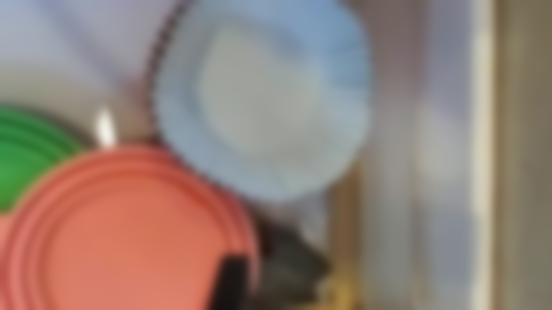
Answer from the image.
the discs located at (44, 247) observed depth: 22 cm.
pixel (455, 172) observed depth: 24 cm.
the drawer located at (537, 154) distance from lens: 22 cm.
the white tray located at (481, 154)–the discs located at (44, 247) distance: 16 cm.
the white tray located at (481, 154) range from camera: 23 cm.
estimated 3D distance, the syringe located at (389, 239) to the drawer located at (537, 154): 7 cm.
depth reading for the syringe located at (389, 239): 26 cm.
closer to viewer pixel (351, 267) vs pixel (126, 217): Pixel (126, 217).
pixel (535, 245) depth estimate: 22 cm.
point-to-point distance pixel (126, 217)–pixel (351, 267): 10 cm.
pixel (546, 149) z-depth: 21 cm.
